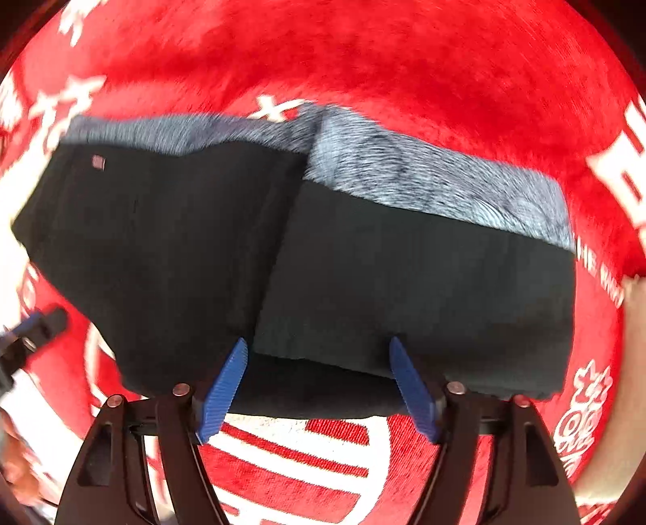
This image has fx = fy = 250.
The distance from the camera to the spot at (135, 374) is 12.2 centimeters.
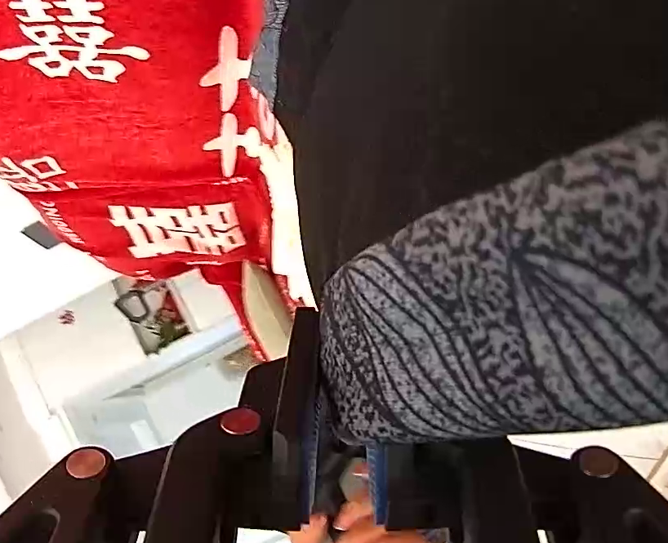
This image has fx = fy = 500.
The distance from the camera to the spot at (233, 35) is 55.2 centimeters.
